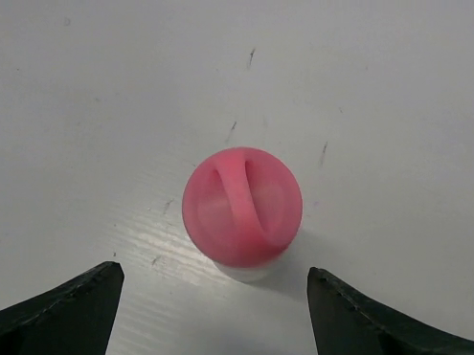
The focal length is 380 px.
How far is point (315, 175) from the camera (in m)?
0.252
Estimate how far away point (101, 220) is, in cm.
25.7
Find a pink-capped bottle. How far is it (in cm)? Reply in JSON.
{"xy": [242, 206], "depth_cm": 11.7}
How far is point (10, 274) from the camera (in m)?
0.255
